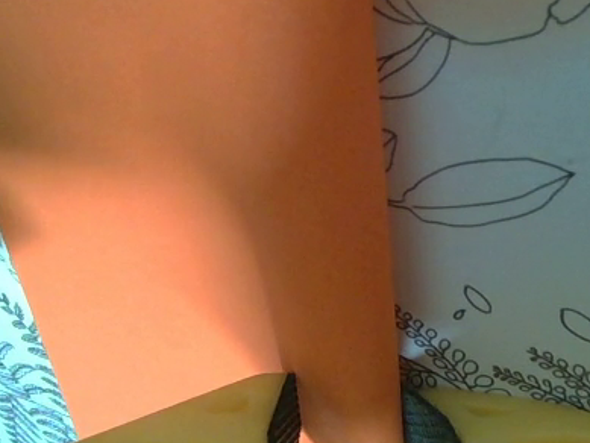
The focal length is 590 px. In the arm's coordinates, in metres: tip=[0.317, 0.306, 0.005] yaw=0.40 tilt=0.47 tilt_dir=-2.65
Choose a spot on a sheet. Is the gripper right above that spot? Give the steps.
Sheet: at (163, 65)
Where the gripper would land: (369, 396)
Offset right in the image ≈ -0.030 m
Offset up in the image ≈ 0.051 m
Image right, in the arm's axes = (cos(yaw), sin(yaw)) = (cos(0.40), sin(0.40)) = (0.921, 0.389)
Image up, in the arm's axes = (-sin(yaw), cos(yaw)) = (-0.389, 0.921)
Move = offset right × image right + offset up × image up = -0.030 × (0.921, 0.389) + 0.051 × (-0.389, 0.921) = (-0.047, 0.035) m
Target = tip + move = (0.317, 0.306) + (-0.047, 0.035) = (0.270, 0.341) m
Length of the move = √((-0.047)² + 0.035²) = 0.059 m
Lined up (within 0.02 m)? 0.059 ≥ 0.02, so no
